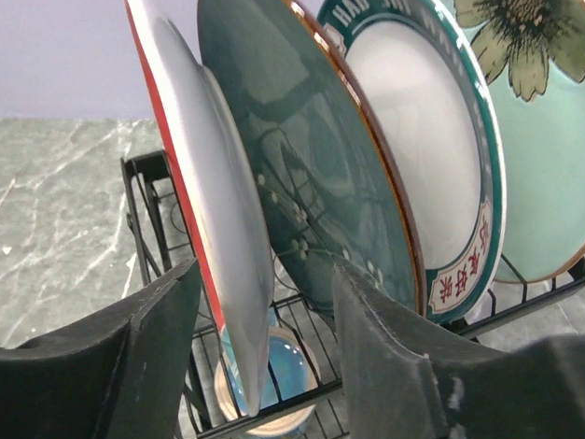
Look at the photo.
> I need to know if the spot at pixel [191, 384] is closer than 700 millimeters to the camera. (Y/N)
Y
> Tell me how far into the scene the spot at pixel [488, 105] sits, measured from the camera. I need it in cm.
The z-distance from the camera to the spot at pixel [488, 105] is 14.6 centimeters.
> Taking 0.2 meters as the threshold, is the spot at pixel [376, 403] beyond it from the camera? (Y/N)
N
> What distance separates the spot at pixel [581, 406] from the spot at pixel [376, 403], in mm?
The distance of the spot at pixel [581, 406] from the spot at pixel [376, 403] is about 55 millimeters.
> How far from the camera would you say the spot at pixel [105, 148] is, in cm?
Along the camera's viewing axis, the spot at pixel [105, 148] is 65.5 centimeters out.
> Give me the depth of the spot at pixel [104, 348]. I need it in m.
The spot at pixel [104, 348] appears at a camera distance of 0.071 meters.
